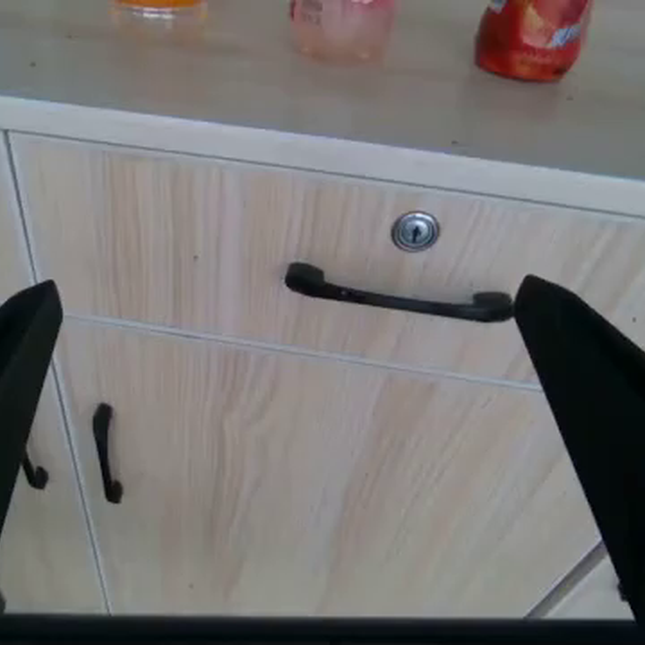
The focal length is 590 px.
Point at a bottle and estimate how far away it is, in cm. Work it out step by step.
Position in the image: (531, 33)
Edges: (477, 41), (583, 41)
Size in the image = 583 - 477 = 106 px
Actual size ≈ 6.2 cm
Distance = focal length · actual size / size in the image = 590 · 6.2 / 106 = 34.5 cm
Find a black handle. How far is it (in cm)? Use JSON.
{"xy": [491, 307], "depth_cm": 34.2}
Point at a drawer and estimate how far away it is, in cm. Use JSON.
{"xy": [169, 235], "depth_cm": 33.9}
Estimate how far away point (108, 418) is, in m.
0.47
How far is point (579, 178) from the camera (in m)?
0.29
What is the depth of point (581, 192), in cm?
29.4
